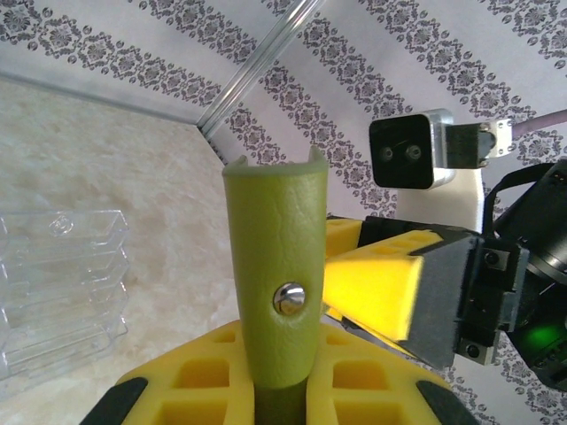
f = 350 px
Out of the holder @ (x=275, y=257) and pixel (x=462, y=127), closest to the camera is the holder @ (x=275, y=257).
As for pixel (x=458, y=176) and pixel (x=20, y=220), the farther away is pixel (x=20, y=220).
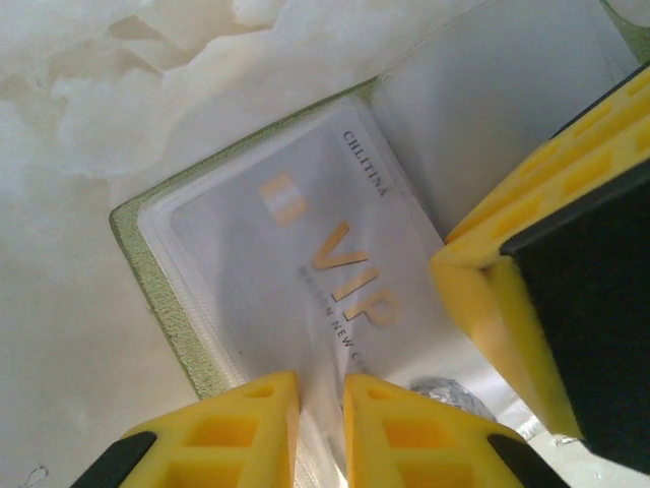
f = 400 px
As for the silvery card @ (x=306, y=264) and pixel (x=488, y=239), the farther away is the silvery card @ (x=306, y=264).
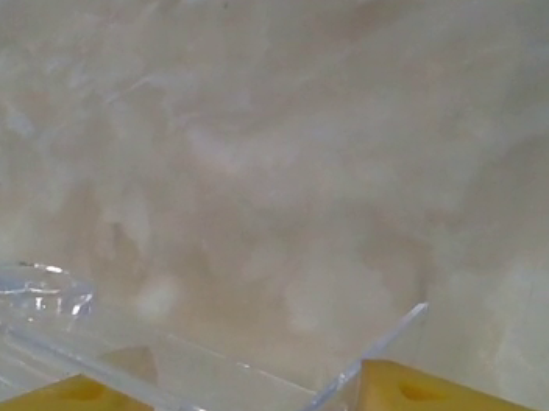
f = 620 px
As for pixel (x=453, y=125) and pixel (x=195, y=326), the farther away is pixel (x=195, y=326).
